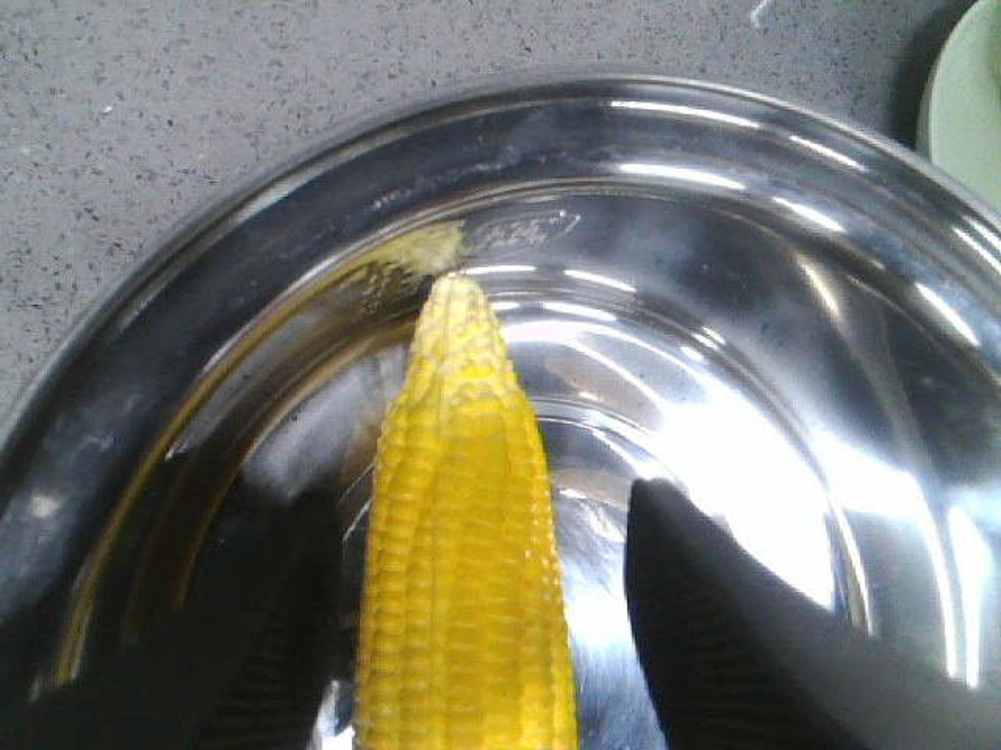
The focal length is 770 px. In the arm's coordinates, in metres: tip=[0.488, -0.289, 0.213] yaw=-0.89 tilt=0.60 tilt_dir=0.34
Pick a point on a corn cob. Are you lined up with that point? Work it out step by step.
Corn cob: at (463, 649)
Where the gripper would land if it went straight down: (438, 522)
Gap right in the picture: about 0.005 m
Gap up in the picture: about -0.025 m
Picture right, in the arm's axes = (cos(yaw), sin(yaw)) = (cos(-0.89), sin(-0.89)) = (0.629, -0.777)
Picture up, in the arm's axes = (-sin(yaw), cos(yaw)) = (0.777, 0.629)
Move = gap right * picture right + gap up * picture up = 0.005 * (0.629, -0.777) + (-0.025) * (0.777, 0.629) = (-0.016, -0.020) m
Target = tip + move = (0.488, -0.289) + (-0.016, -0.020) = (0.472, -0.309) m
Distance to move = sqrt((-0.016)^2 + (-0.020)^2) = 0.026 m
Lined up (within 0.02 m)? 0.026 >= 0.02, so no
